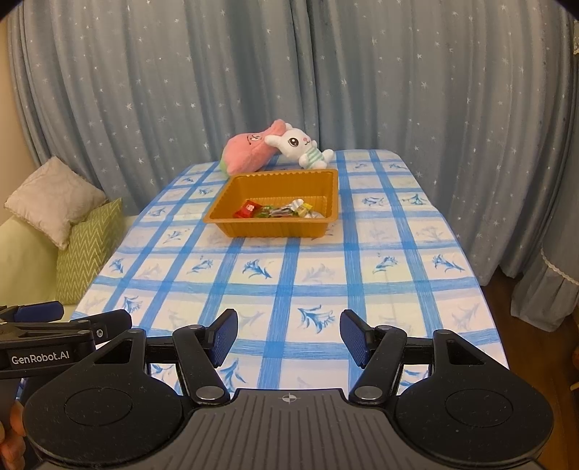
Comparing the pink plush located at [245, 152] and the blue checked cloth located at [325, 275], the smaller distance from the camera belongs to the blue checked cloth.
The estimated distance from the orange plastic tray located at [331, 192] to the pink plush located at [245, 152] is three hundred eighteen millimetres.
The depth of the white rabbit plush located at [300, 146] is seven hundred ten millimetres.
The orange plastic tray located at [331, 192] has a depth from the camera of five hundred eighty millimetres.
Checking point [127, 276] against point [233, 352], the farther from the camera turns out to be point [127, 276].
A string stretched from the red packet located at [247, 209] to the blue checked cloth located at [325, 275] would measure two hundred fifty-nine millimetres.
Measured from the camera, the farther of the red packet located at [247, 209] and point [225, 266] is the red packet located at [247, 209].
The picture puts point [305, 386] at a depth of three hundred ten millimetres.
